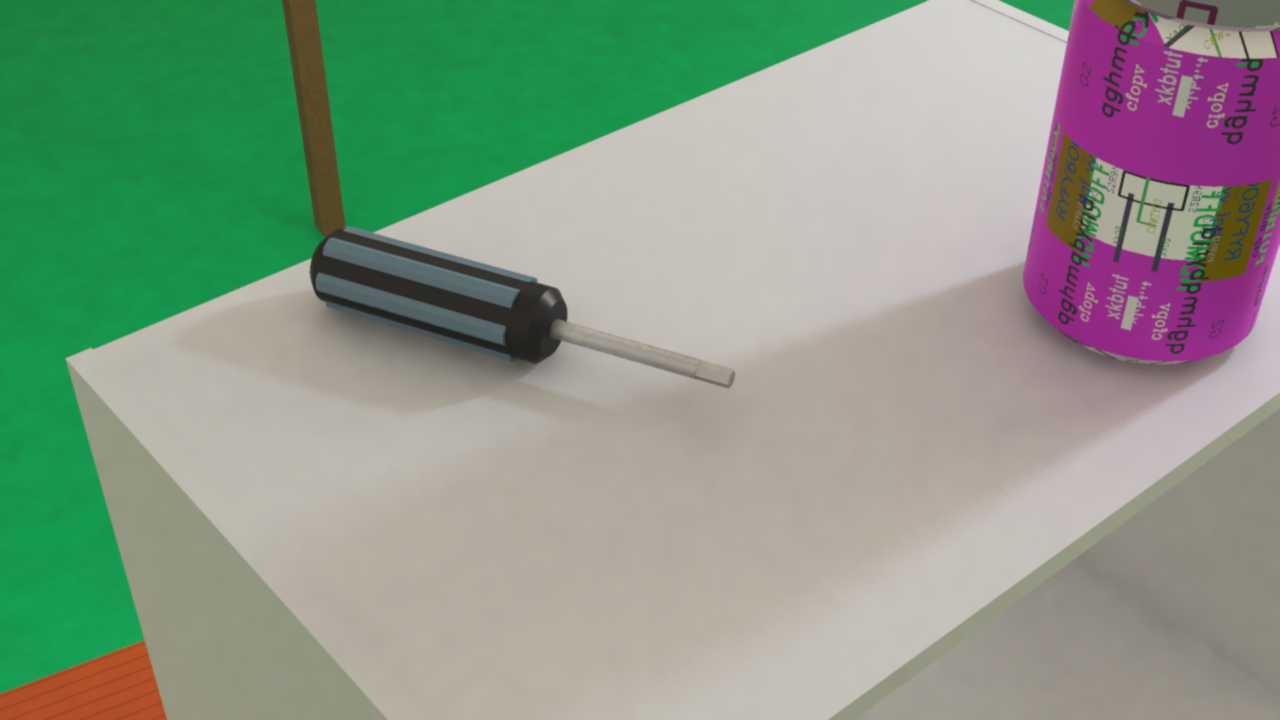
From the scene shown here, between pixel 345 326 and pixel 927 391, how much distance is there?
0.572 ft

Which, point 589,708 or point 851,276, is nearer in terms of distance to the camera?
point 589,708

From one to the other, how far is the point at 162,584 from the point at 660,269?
18.2cm

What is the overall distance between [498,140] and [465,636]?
2.883 meters

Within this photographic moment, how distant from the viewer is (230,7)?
367.5cm

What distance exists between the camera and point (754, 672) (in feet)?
1.226

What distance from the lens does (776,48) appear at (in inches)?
138.90

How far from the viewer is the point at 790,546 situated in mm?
407

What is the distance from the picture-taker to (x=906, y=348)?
47.2cm

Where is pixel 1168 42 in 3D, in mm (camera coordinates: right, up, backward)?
(134, 81, -402)

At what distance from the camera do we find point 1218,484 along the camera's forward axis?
0.657 m

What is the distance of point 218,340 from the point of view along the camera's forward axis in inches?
18.63

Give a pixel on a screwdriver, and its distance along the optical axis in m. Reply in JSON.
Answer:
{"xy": [469, 304], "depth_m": 0.455}

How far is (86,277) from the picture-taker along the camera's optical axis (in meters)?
2.827

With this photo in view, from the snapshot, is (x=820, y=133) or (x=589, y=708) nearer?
(x=589, y=708)

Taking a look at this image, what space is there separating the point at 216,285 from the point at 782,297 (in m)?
2.454

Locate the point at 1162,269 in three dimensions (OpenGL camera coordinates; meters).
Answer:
(0.145, 0.025, -0.439)
